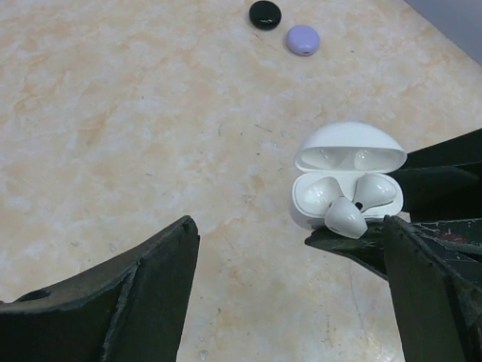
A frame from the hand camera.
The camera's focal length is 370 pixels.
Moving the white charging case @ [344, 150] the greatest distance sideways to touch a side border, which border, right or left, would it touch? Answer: left
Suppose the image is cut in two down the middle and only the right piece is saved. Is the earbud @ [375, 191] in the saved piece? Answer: yes
